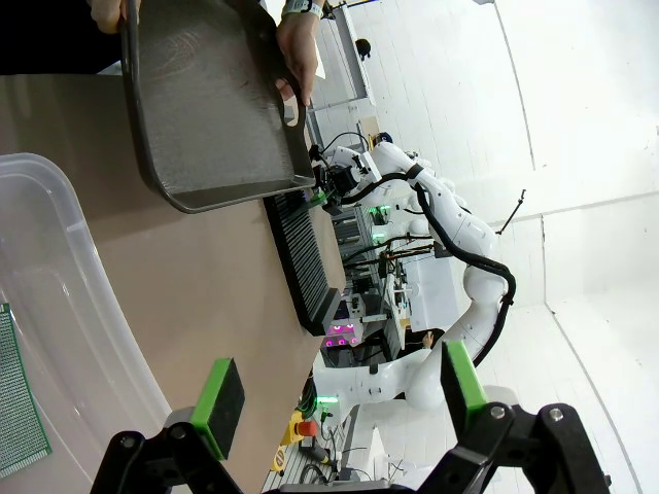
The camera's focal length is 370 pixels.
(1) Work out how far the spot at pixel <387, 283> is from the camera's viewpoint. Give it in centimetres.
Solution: Roughly 269.0 cm.
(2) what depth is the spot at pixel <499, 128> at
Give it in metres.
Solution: 3.773 m or so.
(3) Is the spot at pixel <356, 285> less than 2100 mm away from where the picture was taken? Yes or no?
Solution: no
